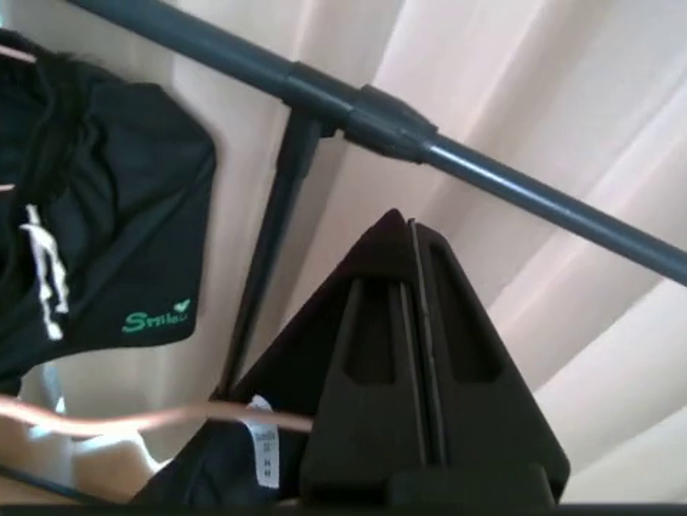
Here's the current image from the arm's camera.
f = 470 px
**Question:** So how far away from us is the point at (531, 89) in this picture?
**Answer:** The depth is 41.1cm.

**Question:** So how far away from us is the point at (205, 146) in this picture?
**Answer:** The depth is 46.5cm.

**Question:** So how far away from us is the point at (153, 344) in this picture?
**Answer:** The depth is 66.1cm.

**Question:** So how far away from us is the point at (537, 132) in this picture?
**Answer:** The depth is 43.3cm.

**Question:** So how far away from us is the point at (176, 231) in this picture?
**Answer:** The depth is 52.4cm.

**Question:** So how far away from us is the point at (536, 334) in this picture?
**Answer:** The depth is 60.8cm.

